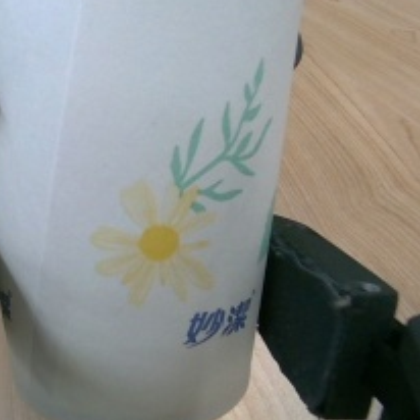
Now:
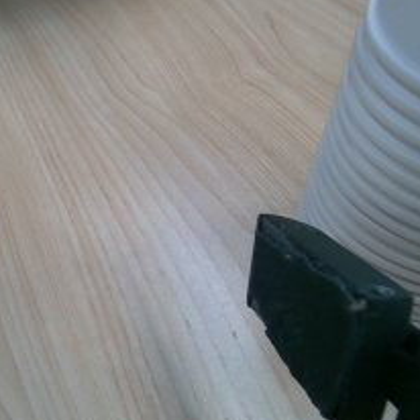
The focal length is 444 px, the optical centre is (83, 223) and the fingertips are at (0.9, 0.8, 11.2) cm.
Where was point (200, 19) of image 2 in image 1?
[322, 123]
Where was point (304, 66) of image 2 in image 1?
out of view
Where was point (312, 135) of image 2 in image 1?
out of view
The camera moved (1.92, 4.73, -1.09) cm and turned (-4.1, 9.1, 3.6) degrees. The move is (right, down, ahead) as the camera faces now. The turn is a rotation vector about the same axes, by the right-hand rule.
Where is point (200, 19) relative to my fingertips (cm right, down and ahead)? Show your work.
In image 1: (322, 123)
Lens distortion: small
With the camera's turn undone = (322, 123) rotated by (4.1, -9.1, -3.6) degrees = (234, 85)
Shift in y = 85 - 19 = 66 px
Pixels from centre = 85 - 223 = -138 px
Depth = (focal length · move down - pixels from centre · move ahead) / shift = (444 · 4.73 - (-138) · (-1.09)) / 66 = (2100.12 - 150.42) / 66 = 1949.7 / 66 = 29.5 cm
Right of the camera ≈ 7.9 cm
Down from the camera ≈ -13.7 cm
Offset = (right, down, depth) - fingertips = (7.9, -13.7, 29.5) - (0.9, 0.8, 11.2) = (7.0, -14.5, 18.3) cm
Is that point where the fingertips would close? no
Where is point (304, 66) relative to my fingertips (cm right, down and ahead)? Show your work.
In image 1: out of view, so can't triangulate
Estimated depth ≈ 24.9 cm
Right of the camera = (x - centre x) · depth / focal length = (304 - 83) · 24.9 / 444 = 12.4 cm
Down from the camera = (y - centre y) · depth / focal length = (66 - 223) · 24.9 / 444 = -8.8 cm
Offset = (right, down, depth) - fingertips = (12.4, -8.8, 24.9) - (0.9, 0.8, 11.2) = (11.5, -9.6, 13.7) cm
Is that point where the fingertips would close? no
